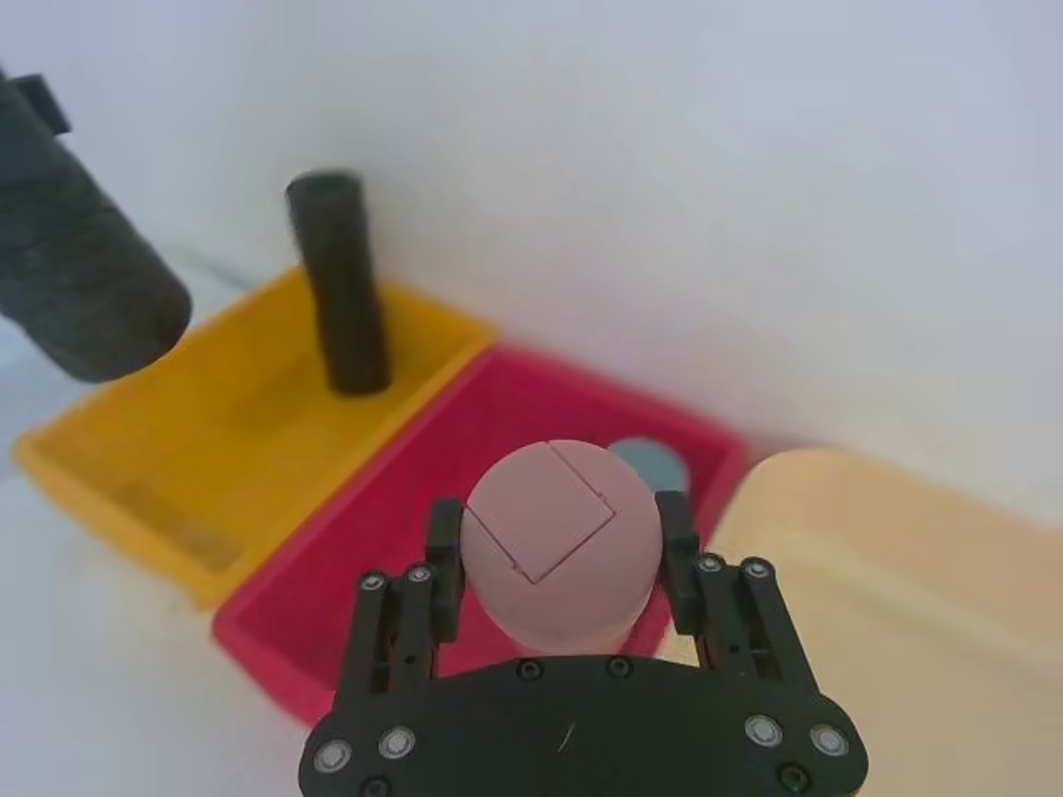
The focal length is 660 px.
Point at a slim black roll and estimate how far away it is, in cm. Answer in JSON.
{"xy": [326, 208], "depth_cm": 38.2}
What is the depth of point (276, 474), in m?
0.434
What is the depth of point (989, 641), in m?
0.359
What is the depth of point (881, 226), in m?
0.291
